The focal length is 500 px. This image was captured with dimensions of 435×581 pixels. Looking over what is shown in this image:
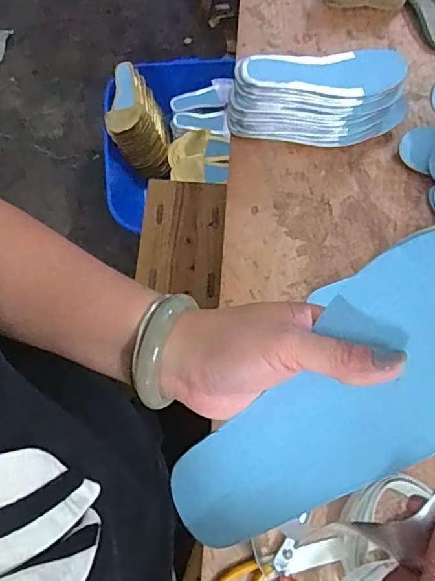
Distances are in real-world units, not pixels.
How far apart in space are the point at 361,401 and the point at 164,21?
1897 mm

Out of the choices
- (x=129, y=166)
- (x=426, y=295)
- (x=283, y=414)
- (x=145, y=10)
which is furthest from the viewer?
(x=145, y=10)

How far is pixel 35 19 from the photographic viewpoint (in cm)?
175.8

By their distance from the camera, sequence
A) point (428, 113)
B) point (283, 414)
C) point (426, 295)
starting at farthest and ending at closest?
point (428, 113) > point (283, 414) > point (426, 295)

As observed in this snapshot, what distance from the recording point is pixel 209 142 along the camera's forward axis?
1459 mm

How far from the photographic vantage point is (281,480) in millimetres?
296

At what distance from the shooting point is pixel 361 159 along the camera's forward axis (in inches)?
32.15

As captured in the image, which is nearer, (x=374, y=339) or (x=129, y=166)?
(x=374, y=339)

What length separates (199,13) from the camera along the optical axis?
184.2 cm

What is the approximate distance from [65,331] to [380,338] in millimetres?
180

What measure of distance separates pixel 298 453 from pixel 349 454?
0.095 ft

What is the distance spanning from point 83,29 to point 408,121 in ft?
4.488

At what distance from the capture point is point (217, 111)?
1.533 metres

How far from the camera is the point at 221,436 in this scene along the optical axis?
31.5 centimetres

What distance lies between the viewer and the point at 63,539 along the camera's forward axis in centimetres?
20.4

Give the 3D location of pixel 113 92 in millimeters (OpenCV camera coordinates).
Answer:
(-314, -599, 1454)

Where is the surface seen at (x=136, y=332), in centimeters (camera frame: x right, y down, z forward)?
(-4.8, 2.5, 29.5)

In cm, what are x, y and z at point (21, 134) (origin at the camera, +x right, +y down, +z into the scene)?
(-66.4, -52.6, 161.8)

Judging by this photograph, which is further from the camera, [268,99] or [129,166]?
[129,166]

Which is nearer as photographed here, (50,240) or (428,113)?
(50,240)

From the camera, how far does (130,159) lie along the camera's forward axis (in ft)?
4.863

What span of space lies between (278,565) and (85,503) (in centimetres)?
45.2

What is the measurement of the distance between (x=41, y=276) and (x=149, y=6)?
191.7 cm
